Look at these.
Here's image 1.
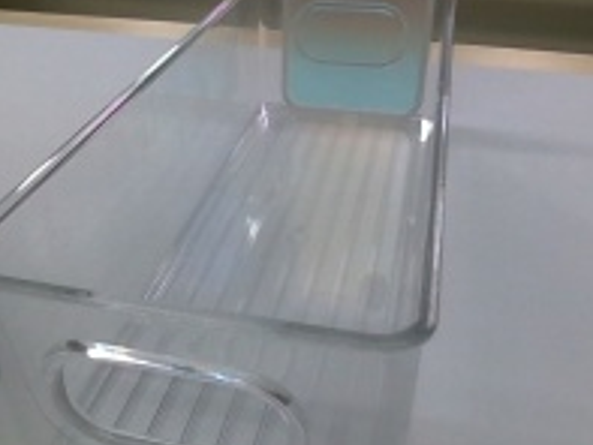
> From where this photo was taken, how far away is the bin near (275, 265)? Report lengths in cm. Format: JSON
{"estimate_cm": 25.0}
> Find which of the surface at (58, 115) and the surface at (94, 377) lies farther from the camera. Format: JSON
{"estimate": "surface at (58, 115)"}
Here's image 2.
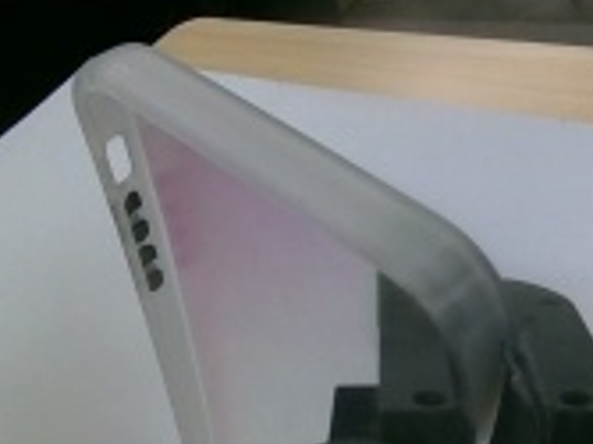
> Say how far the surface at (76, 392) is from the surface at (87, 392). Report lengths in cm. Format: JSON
{"estimate_cm": 0.6}
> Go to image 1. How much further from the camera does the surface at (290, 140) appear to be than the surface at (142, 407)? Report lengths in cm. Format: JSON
{"estimate_cm": 14.6}
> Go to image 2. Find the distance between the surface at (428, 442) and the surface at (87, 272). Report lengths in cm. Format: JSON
{"estimate_cm": 39.5}
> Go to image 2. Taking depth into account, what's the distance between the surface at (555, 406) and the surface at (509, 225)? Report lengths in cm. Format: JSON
{"estimate_cm": 30.4}
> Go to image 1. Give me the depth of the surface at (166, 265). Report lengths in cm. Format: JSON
{"estimate_cm": 24.7}
